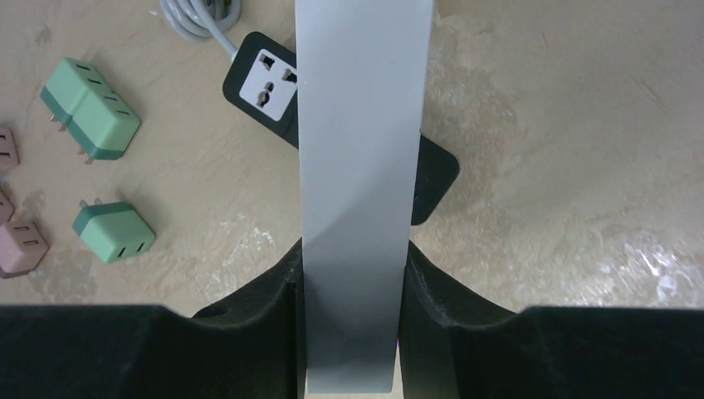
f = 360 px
Q1. Given the tall grey-white plug @ (362, 150) and the black power strip @ (264, 76), return the one closer to the camera.
A1. The tall grey-white plug.

Q2. Given the point at (367, 91) and the point at (305, 367), return the one closer to the camera.
A2. The point at (367, 91).

Q3. Given the point at (239, 170) and the point at (641, 80), return the one closer to the camera.
A3. The point at (641, 80).

Q4. Given the point at (355, 70) and the point at (254, 238), return the one closer to the camera.
A4. The point at (355, 70).

Q5. How far is the point at (190, 282) from where the picture was taken?
A5. 31.0 cm.

Q6. Estimate the true distance between the point at (305, 367) and the tall grey-white plug @ (362, 150).
A6. 7.4 cm.

